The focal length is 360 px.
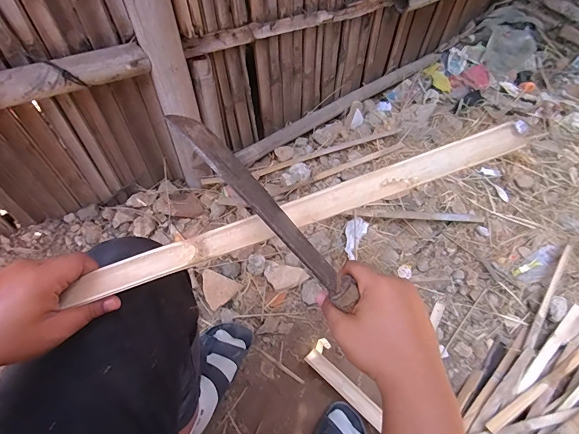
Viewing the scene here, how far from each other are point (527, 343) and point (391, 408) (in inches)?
26.76

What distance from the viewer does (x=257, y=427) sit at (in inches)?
28.74

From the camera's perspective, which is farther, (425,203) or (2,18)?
(425,203)

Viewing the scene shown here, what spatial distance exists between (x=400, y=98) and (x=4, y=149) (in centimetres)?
115.0

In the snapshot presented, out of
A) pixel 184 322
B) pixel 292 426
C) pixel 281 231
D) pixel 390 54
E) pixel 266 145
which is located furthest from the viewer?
pixel 390 54

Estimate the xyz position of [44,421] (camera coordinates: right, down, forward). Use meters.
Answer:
(-0.250, 0.209, 0.371)

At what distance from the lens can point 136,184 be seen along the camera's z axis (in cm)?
92.7

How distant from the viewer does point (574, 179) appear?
42.71 inches

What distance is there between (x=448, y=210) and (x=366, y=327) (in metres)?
0.81

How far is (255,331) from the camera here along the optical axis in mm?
825

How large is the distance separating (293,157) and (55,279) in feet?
2.60

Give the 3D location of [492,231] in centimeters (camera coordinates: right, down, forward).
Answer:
(55.3, 3.8, 98.5)

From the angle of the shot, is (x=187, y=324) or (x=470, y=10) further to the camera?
(x=470, y=10)

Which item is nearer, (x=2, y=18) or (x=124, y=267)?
(x=124, y=267)

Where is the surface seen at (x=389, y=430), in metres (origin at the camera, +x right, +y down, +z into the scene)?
(0.076, 0.164, 0.278)

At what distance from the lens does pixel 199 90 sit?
31.20 inches

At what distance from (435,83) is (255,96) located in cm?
73.1

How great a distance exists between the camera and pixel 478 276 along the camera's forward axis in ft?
3.02

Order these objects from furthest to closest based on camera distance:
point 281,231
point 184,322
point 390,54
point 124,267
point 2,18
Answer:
point 390,54
point 2,18
point 184,322
point 124,267
point 281,231

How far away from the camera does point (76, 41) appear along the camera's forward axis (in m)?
0.65

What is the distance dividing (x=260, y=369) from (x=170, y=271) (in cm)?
52.2

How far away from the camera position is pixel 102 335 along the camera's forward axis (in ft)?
1.34

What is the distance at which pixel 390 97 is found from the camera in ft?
4.24
